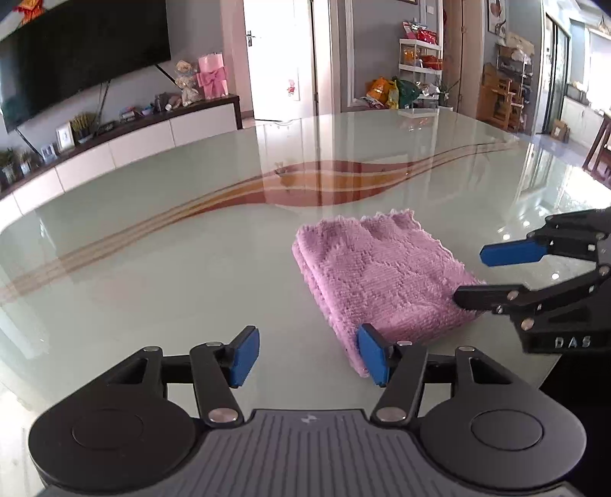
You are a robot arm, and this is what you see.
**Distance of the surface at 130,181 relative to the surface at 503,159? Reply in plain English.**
Roughly 0.629m in a straight line.

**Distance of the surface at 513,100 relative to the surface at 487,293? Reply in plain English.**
Roughly 3.682m in a straight line.

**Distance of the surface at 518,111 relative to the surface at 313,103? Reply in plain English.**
Roughly 2.511m in a straight line.

